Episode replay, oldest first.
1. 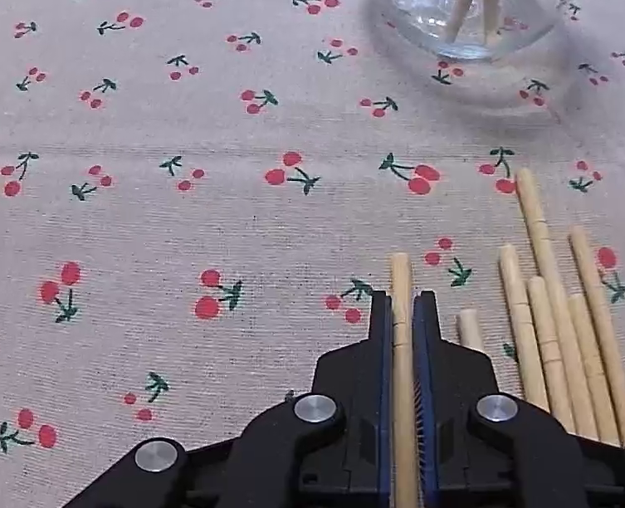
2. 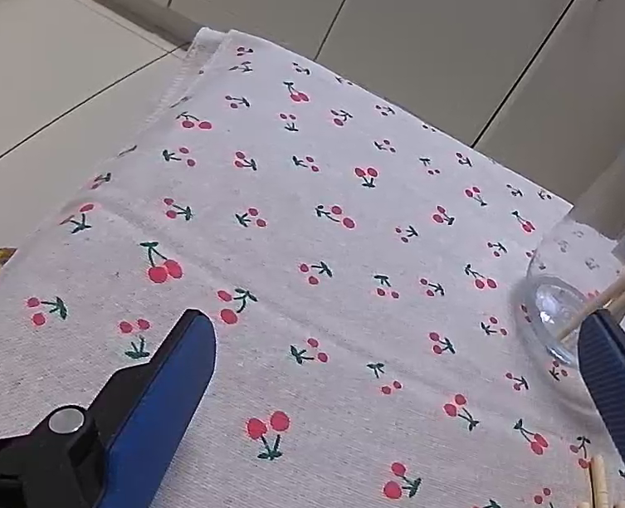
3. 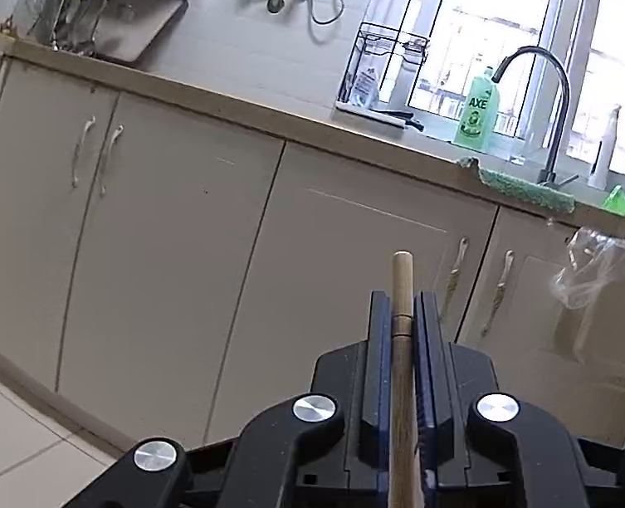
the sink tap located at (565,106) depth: 1125 mm
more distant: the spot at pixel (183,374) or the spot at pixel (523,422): the spot at pixel (183,374)
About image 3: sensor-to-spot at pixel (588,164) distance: 1310 mm
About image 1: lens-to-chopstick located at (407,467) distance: 115 mm
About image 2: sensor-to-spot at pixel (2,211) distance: 646 mm
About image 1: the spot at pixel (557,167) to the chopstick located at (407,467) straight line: 107 mm
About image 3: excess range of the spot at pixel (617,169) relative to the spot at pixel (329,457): 1187 mm
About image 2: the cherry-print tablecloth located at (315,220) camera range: 227 mm
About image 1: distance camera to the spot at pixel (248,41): 178 mm
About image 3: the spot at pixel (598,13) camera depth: 1286 mm
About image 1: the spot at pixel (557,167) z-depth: 154 mm
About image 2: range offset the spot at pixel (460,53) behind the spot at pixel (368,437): 724 mm
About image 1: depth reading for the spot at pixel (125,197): 149 mm
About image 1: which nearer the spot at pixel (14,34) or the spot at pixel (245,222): the spot at pixel (245,222)
